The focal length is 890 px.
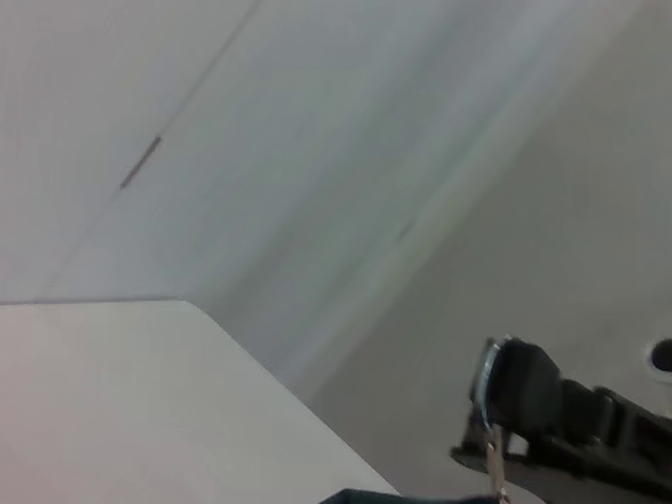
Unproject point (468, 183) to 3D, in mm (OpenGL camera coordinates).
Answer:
(208, 108, -1396)

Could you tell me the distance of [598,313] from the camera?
1519mm

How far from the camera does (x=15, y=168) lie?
1.594 feet

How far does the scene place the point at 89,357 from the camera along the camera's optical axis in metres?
0.607

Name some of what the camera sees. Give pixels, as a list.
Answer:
- ring (485, 376)

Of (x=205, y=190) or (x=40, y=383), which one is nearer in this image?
(x=40, y=383)

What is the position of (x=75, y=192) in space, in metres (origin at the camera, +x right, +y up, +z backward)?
(-0.158, 0.036, -0.547)

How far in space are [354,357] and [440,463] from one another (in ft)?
0.789

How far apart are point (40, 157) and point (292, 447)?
0.327 m

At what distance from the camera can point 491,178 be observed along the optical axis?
4.929ft

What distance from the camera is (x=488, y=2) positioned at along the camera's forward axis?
88.6cm

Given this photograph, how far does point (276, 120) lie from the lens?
0.695m

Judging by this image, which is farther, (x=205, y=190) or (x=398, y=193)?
(x=398, y=193)

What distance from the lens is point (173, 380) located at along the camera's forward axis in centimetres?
66.7

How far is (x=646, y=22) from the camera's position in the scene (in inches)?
58.41

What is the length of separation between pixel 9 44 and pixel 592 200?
1.245 metres

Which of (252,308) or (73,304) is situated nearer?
(73,304)

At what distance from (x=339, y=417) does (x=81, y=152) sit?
1.140 metres
